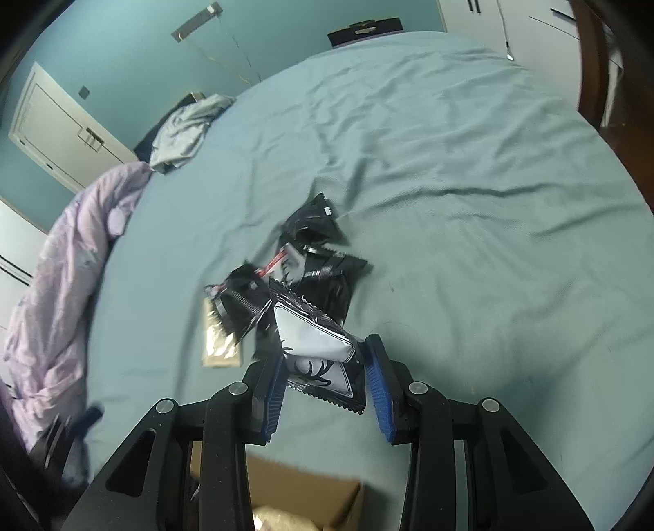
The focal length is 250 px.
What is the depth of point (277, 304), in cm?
11.4
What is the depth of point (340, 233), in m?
0.234
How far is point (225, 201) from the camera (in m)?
0.349
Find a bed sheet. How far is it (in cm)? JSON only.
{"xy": [502, 229], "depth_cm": 17.9}
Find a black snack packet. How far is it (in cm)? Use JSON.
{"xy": [312, 224], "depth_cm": 22.9}
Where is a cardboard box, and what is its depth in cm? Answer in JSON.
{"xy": [280, 485], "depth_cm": 14.0}
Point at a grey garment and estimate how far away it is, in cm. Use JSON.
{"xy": [178, 141], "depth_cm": 51.6}
